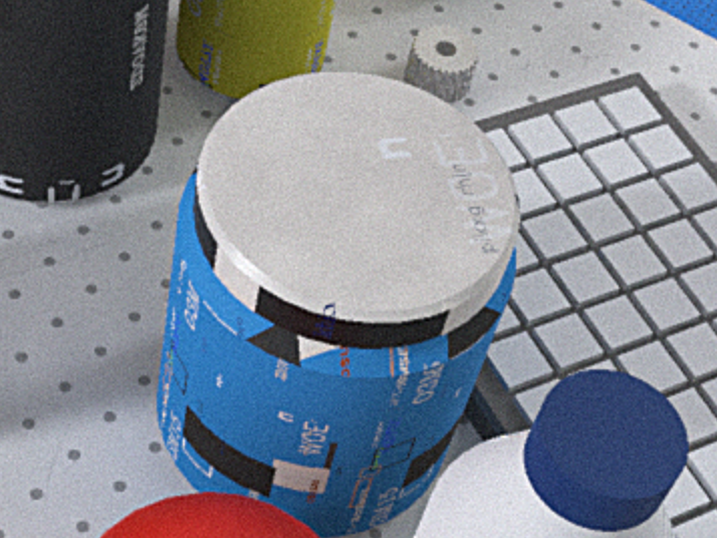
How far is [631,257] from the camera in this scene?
526mm

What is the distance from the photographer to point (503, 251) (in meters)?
0.397

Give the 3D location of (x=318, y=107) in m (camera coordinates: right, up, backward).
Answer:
(-0.010, 0.042, -0.417)

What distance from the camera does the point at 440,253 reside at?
0.394 meters

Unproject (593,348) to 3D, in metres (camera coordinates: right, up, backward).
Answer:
(0.072, -0.025, -0.500)

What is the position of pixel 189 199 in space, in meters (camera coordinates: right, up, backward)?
(-0.043, 0.018, -0.414)

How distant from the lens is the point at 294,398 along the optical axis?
1.317 feet

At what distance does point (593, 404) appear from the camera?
32.0 centimetres

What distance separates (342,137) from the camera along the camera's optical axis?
412 mm

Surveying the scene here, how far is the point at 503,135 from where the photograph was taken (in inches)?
21.65

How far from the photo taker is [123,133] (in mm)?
507

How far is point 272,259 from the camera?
15.12 inches
